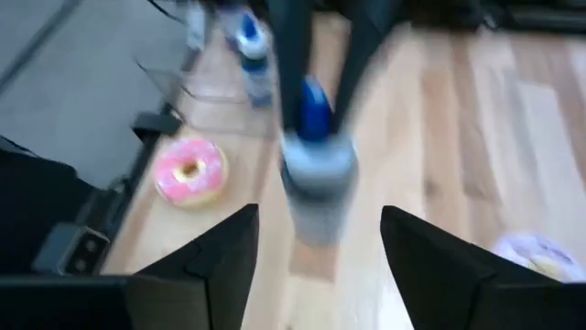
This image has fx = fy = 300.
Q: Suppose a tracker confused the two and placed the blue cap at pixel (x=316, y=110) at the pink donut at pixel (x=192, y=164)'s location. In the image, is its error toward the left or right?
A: Left
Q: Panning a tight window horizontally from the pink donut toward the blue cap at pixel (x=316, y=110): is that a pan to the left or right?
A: Right
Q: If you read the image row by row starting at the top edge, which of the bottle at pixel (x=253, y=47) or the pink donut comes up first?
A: The bottle
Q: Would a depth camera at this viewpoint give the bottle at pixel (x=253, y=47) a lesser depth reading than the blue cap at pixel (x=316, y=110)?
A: No
